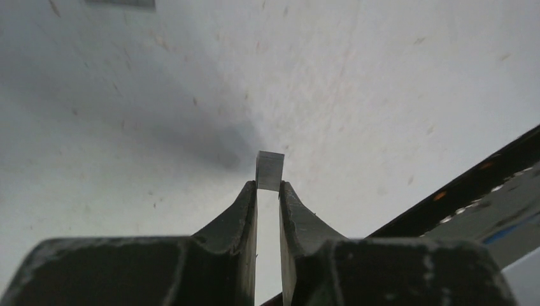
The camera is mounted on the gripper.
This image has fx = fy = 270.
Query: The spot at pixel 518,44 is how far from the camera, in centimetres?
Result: 16.1cm
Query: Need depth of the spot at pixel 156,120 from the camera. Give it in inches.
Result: 5.2in
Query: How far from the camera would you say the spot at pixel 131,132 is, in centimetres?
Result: 13.3cm
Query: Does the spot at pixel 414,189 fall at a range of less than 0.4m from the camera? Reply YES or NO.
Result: YES
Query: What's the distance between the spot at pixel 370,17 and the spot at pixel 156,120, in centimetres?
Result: 11.7cm
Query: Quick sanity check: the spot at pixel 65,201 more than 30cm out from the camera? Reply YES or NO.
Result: NO
